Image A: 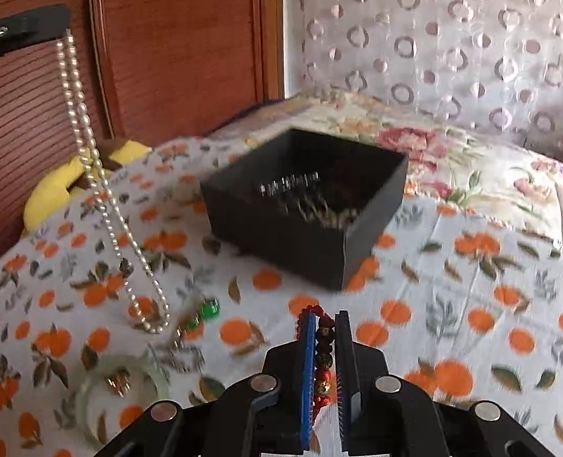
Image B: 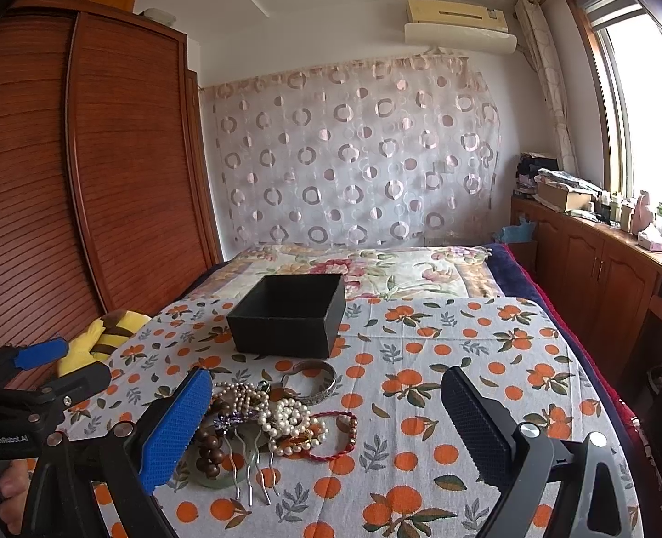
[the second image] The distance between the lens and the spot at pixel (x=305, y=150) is 206.4 cm.
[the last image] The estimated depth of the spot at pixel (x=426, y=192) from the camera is 203.1 cm.
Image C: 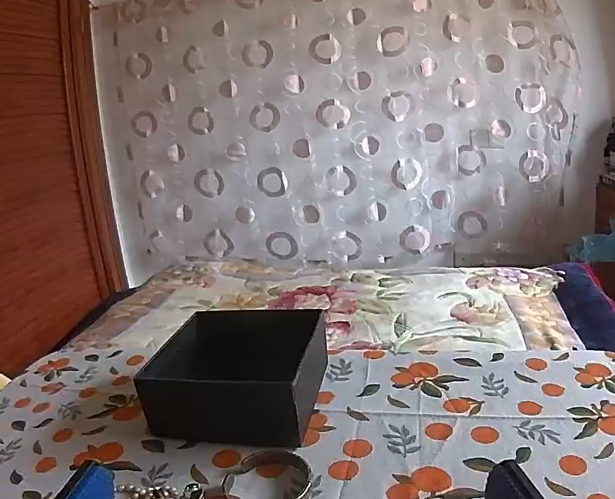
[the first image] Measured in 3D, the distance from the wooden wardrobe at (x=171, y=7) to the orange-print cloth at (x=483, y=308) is 111.8 cm.
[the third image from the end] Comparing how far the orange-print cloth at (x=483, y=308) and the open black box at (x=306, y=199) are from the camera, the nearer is the orange-print cloth.
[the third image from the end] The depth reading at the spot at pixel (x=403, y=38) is 163.4 cm.
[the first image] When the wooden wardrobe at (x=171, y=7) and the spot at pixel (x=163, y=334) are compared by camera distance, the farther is the wooden wardrobe at (x=171, y=7).
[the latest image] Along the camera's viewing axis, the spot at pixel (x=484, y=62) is 191.2 cm out.
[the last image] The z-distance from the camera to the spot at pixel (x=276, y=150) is 219.4 cm.
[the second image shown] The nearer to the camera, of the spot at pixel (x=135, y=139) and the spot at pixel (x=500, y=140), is the spot at pixel (x=135, y=139).
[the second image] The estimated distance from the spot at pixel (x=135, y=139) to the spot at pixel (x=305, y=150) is 138.8 cm.
